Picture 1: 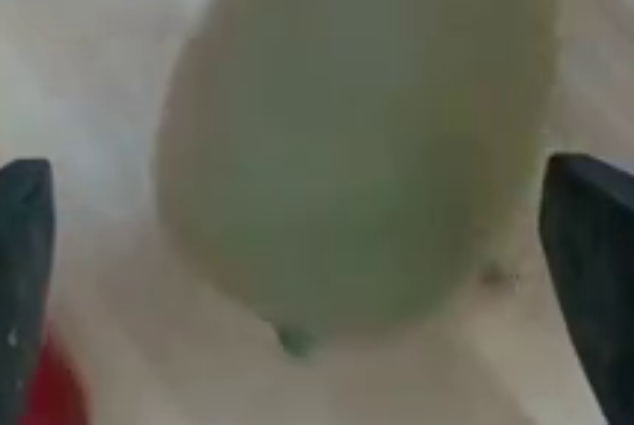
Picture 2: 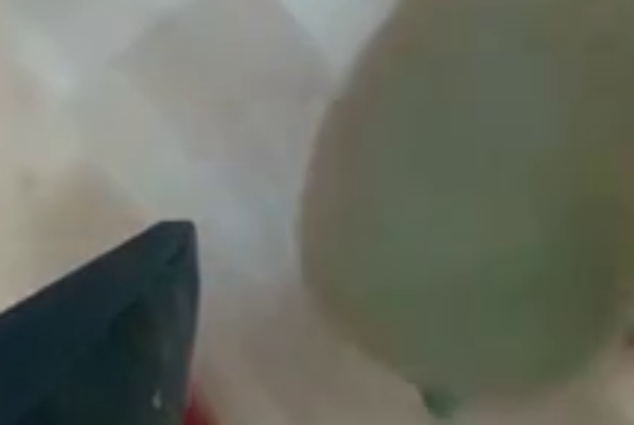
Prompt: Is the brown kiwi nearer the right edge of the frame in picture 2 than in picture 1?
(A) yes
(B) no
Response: A

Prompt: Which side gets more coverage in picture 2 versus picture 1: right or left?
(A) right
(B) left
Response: B

